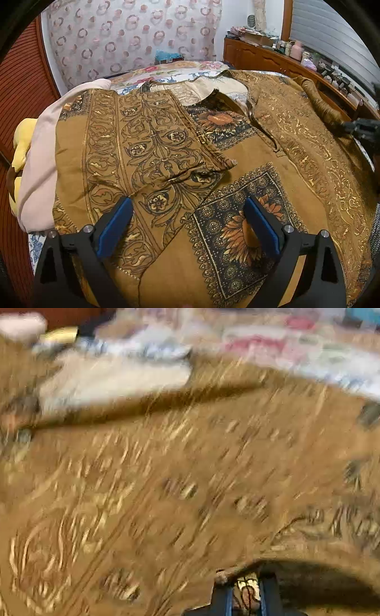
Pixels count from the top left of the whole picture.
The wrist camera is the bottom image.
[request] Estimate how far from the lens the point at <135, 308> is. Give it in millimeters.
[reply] 1339 mm
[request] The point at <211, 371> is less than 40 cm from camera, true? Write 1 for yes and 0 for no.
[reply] 1
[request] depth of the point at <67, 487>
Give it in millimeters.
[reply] 214 mm
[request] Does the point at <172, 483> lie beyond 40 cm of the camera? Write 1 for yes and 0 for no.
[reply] 0
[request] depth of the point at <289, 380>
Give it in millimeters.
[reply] 297 mm
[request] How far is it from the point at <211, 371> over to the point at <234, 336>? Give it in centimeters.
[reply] 92.8 cm
